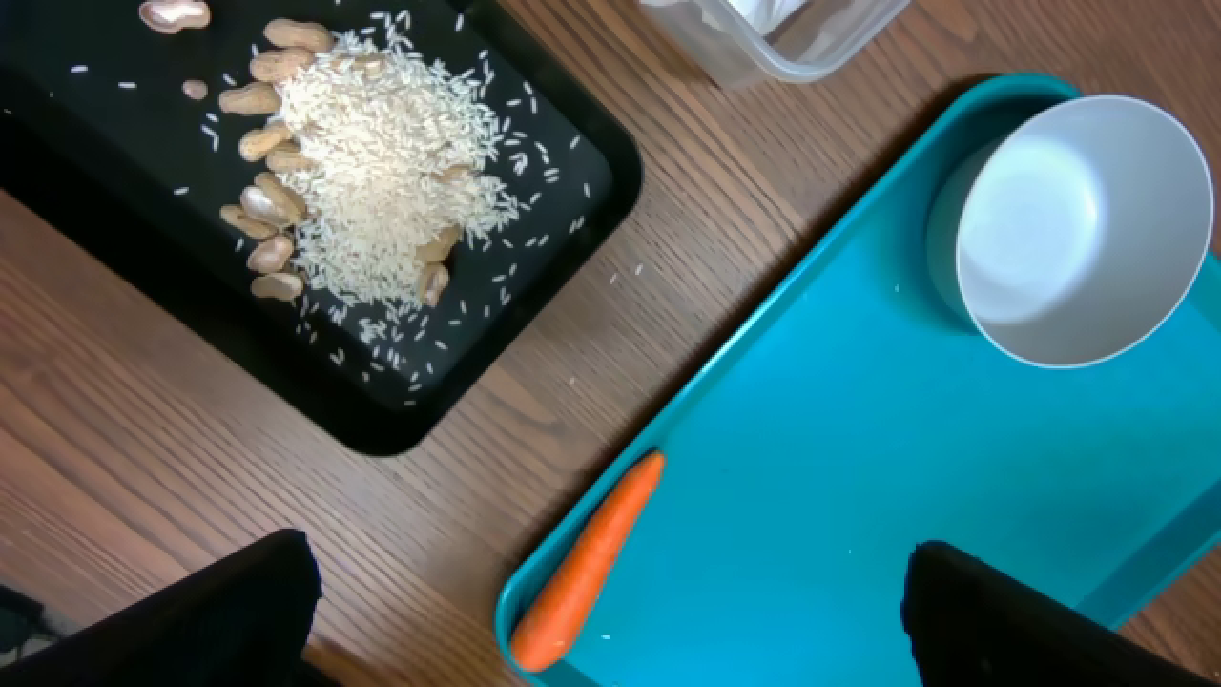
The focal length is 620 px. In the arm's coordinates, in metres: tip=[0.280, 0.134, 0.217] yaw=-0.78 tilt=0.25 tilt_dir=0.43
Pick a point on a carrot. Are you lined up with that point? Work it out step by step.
Carrot: pixel (548, 628)
Spot straight below the gripper: (570, 314)
Error right in the image ≈ -0.012 m
Error up in the image ≈ -0.161 m
Image right, in the arm's axes = (cos(yaw), sin(yaw)) = (cos(-0.78), sin(-0.78)) = (0.711, -0.703)
Image up, in the arm's axes = (-sin(yaw), cos(yaw)) = (0.703, 0.711)
Move = error right · image right + error up · image up = -0.012 · (0.711, -0.703) + (-0.161) · (0.703, 0.711) = (-0.122, -0.106) m
New position = tip + move = (0.280, 0.134) + (-0.122, -0.106) = (0.158, 0.028) m
Length of the move = √((-0.122)² + (-0.106)²) = 0.162 m
Lined up (within 0.02 m)? 0.162 ≥ 0.02, so no
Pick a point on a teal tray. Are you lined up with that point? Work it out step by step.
Teal tray: pixel (859, 436)
Spot straight below the gripper: (570, 314)
Error right in the image ≈ 0.159 m
Error up in the image ≈ -0.067 m
Image right, in the arm's axes = (cos(yaw), sin(yaw)) = (cos(-0.78), sin(-0.78)) = (0.711, -0.703)
Image up, in the arm's axes = (-sin(yaw), cos(yaw)) = (0.703, 0.711)
Move = error right · image right + error up · image up = 0.159 · (0.711, -0.703) + (-0.067) · (0.703, 0.711) = (0.066, -0.159) m
New position = tip + move = (0.280, 0.134) + (0.066, -0.159) = (0.346, -0.025) m
Length of the move = √(0.066² + (-0.159)²) = 0.172 m
Lined up (within 0.02 m)? 0.172 ≥ 0.02, so no
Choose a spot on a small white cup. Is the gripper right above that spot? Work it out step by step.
Small white cup: pixel (1071, 218)
Spot straight below the gripper: (570, 314)
Error right in the image ≈ 0.258 m
Error up in the image ≈ 0.052 m
Image right, in the arm's axes = (cos(yaw), sin(yaw)) = (cos(-0.78), sin(-0.78)) = (0.711, -0.703)
Image up, in the arm's axes = (-sin(yaw), cos(yaw)) = (0.703, 0.711)
Move = error right · image right + error up · image up = 0.258 · (0.711, -0.703) + 0.052 · (0.703, 0.711) = (0.220, -0.144) m
New position = tip + move = (0.280, 0.134) + (0.220, -0.144) = (0.500, -0.010) m
Length of the move = √(0.220² + (-0.144)²) = 0.263 m
Lined up (within 0.02 m)? 0.263 ≥ 0.02, so no
